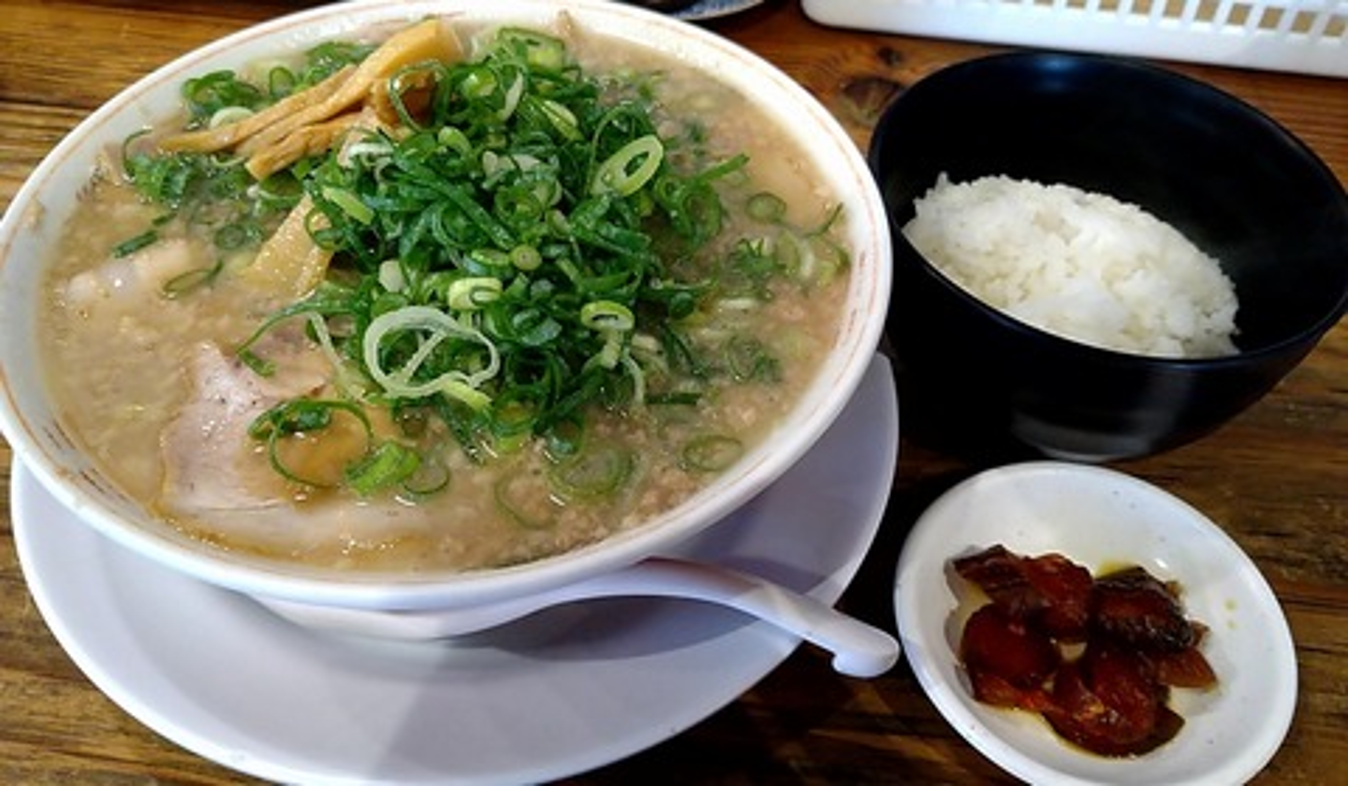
How far would I have to move to get from the ramen broth near (484, 503) to the white rice near (1076, 265) in a straight line? -> 19.7 cm
How far would I have to move to get from pixel (1298, 32) to pixel (939, 49) in a straight line? -> 12.2 cm
How far would I have to move to get from pixel (1102, 324) to pixel (529, 658) in a straight line? -> 18.1 cm
The ramen broth is how far from the camera? -> 36.7 cm
depth of the white rice near (1076, 265) -> 47.5 cm
How far into the scene is pixel (1102, 324), counting from the camera? -> 45.5 cm
